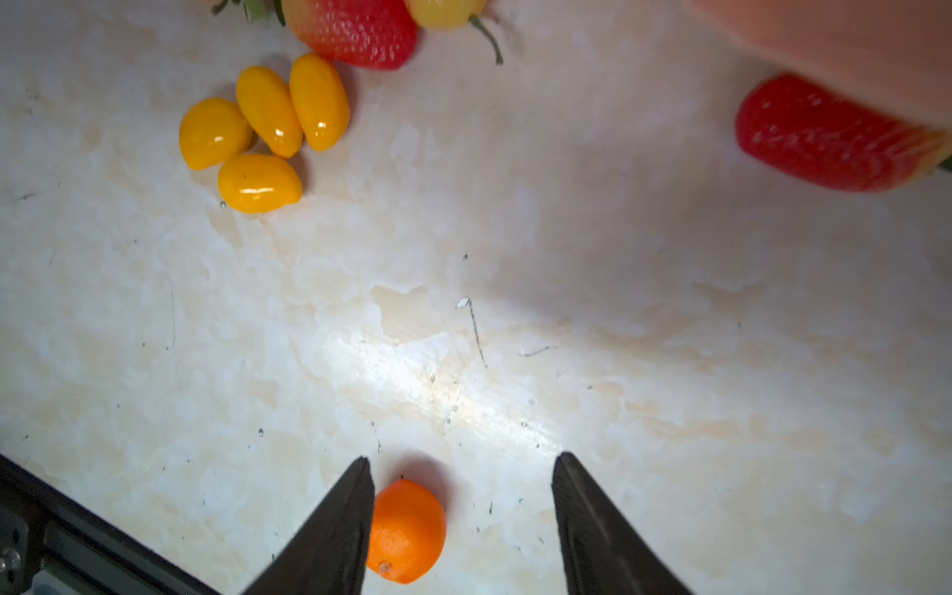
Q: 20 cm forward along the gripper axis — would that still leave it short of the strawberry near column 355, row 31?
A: no
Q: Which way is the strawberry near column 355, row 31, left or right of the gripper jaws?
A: left
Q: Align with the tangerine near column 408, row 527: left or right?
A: left
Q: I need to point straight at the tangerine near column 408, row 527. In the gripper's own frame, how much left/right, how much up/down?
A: left 2.8 cm; down 7.9 cm
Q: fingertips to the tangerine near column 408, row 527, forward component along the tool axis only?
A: 3.2 cm
